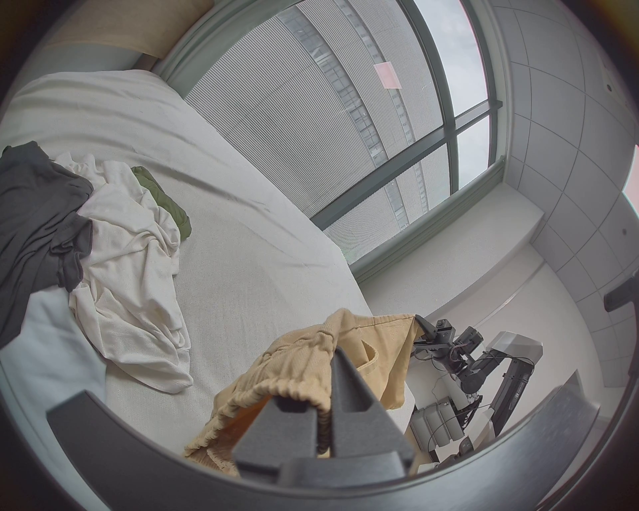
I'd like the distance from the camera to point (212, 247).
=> 0.33 metres
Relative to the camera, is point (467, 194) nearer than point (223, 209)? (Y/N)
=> N
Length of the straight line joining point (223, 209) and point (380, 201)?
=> 1.48 metres
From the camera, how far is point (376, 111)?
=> 1.03 metres
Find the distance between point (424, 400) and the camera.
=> 1.76 metres
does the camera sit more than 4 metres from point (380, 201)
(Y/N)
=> N
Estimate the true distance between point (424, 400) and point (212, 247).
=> 3.04 metres
